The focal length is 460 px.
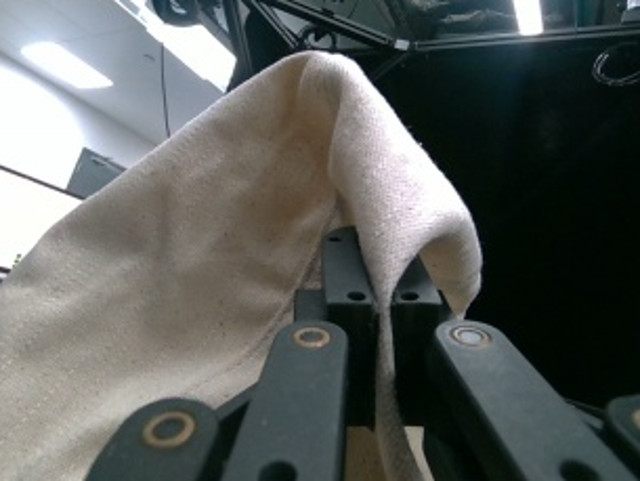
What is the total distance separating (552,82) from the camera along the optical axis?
1.302 metres

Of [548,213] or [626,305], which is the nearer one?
[626,305]

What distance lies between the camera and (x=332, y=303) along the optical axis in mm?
83

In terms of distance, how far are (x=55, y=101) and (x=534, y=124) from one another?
185.58 inches

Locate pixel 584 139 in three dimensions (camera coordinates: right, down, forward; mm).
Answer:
(711, -271, 1225)

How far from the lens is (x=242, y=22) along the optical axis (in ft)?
5.409

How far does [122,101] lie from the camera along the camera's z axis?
196.23 inches

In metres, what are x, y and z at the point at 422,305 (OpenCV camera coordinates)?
(0.019, 0.012, 0.083)

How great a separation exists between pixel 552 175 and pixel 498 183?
0.468 feet

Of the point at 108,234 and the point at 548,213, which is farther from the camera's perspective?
the point at 548,213

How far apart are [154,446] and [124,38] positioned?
529.0 cm

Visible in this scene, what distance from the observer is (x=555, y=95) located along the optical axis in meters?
1.289

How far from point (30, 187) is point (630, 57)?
6.676 feet

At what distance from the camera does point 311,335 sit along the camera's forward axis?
7.6 cm

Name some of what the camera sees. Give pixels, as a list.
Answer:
- cloth (185, 303)

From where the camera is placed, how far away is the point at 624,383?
1.055m

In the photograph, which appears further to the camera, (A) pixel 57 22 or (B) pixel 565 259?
(A) pixel 57 22

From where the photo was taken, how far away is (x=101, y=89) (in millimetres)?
4779
